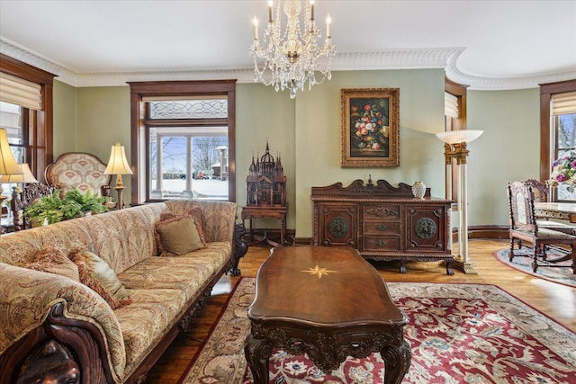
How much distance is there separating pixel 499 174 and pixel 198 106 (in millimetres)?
5519

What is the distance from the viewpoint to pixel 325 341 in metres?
1.29

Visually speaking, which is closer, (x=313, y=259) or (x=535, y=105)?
(x=313, y=259)

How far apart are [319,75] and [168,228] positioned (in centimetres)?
299

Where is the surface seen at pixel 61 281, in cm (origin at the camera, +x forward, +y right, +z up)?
(104, -83, -33)

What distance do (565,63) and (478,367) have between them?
16.5 feet

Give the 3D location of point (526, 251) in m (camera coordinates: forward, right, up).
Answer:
(4.46, 3.72, -0.93)

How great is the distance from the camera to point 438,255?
3.54 meters

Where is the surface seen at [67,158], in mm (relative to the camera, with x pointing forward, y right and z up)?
(4430, -3413, 516)

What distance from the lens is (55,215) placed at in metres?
2.14

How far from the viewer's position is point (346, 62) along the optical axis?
4.06 meters

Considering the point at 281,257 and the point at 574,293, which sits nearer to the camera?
the point at 281,257

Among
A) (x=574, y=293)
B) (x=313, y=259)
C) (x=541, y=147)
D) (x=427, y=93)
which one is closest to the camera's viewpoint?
(x=313, y=259)

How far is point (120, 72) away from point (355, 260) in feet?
15.8

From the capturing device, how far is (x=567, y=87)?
475cm

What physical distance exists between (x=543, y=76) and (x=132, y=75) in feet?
22.8

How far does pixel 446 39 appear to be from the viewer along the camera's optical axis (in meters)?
3.59

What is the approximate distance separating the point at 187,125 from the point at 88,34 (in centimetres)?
180

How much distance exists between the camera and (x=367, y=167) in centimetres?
413

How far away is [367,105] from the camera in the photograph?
4094 mm

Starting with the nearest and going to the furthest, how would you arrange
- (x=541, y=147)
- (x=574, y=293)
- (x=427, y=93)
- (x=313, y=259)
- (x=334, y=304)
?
(x=334, y=304) < (x=313, y=259) < (x=574, y=293) < (x=427, y=93) < (x=541, y=147)

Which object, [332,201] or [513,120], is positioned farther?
[513,120]

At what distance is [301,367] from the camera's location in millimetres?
1796
